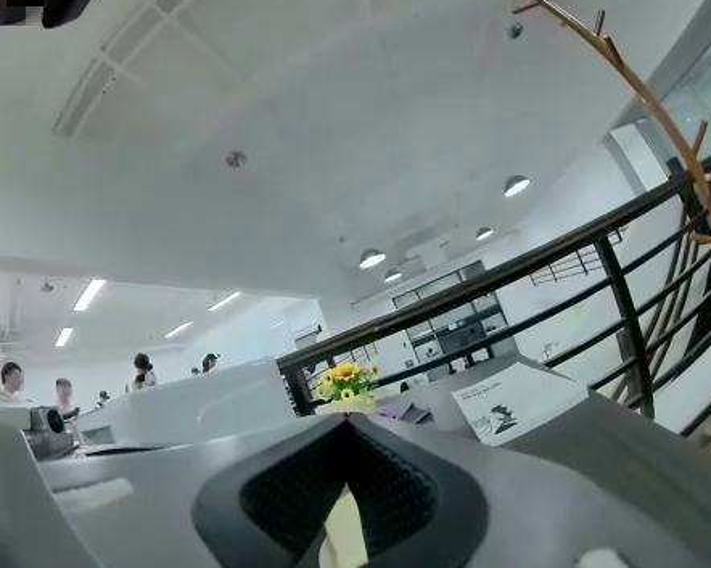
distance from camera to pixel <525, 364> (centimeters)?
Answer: 50.3 cm, roughly.
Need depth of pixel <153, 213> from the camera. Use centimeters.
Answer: Close to 210.4 cm.
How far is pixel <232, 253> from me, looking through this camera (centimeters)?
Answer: Around 314.6 cm.
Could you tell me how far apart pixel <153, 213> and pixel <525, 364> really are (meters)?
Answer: Approximately 3.149 m.
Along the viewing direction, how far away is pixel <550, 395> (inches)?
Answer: I'd estimate 12.4 in.
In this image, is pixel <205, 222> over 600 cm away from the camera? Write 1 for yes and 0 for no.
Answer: 0
